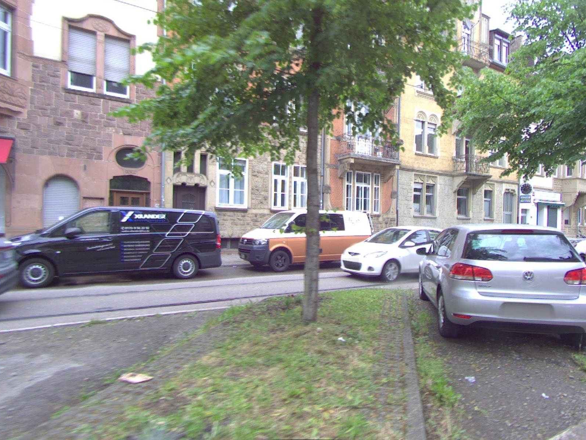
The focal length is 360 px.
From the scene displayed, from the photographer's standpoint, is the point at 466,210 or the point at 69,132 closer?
the point at 69,132

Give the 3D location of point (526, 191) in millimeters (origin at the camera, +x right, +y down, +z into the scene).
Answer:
(17318, -2053, 26031)

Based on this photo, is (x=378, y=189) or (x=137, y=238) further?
(x=378, y=189)

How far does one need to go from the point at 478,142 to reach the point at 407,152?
11.7 meters

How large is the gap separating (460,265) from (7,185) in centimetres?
1334

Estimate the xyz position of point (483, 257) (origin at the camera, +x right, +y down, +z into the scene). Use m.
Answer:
(2.26, 0.43, 4.17)

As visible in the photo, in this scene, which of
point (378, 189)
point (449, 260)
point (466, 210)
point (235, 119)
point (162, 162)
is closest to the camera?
point (235, 119)

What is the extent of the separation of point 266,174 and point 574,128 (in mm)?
11099

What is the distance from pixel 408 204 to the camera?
20.1 metres

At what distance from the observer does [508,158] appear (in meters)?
9.96

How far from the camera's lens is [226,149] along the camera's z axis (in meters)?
5.77

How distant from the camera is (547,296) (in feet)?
12.9

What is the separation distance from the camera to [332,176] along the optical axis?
57.0ft

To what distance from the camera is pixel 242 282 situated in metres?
8.68

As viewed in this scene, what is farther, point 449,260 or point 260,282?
point 260,282

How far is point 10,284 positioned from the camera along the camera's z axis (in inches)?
225

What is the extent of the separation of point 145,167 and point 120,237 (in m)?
5.44

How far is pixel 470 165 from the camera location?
22.8m

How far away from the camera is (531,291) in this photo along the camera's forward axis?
3.93 m

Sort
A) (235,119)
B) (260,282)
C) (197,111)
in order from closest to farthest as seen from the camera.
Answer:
(197,111), (235,119), (260,282)

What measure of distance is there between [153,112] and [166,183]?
9917 millimetres

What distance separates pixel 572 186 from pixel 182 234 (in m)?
30.5

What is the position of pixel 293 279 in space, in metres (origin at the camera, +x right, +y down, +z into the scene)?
(0.03, 1.44, 9.02)
